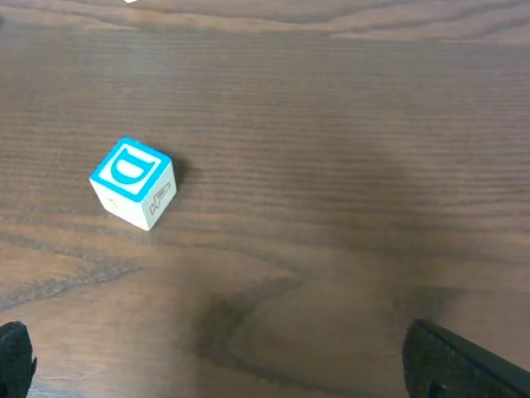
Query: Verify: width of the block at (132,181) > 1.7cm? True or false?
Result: True.
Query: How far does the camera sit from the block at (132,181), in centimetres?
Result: About 17.6cm.
